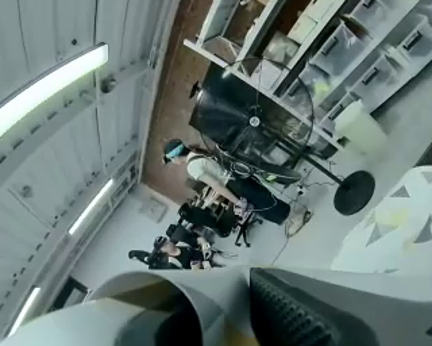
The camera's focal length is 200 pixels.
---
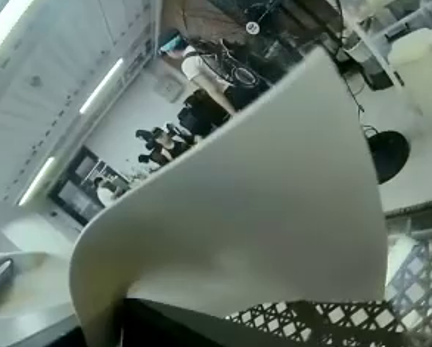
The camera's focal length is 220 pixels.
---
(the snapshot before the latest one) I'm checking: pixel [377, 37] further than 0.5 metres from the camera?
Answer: yep
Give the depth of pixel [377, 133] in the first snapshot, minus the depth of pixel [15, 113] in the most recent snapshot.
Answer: -0.70 metres
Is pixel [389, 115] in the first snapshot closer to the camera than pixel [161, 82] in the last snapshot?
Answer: yep
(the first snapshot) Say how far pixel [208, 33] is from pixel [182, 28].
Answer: approximately 0.89 metres
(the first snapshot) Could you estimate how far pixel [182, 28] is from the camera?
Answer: approximately 2.42 metres
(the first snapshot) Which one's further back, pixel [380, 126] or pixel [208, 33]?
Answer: pixel [208, 33]
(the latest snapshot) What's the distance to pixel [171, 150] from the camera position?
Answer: approximately 2.76 metres
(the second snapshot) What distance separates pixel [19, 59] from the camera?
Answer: approximately 1.61 metres
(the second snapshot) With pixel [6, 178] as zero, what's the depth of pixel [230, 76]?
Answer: approximately -1.04 metres
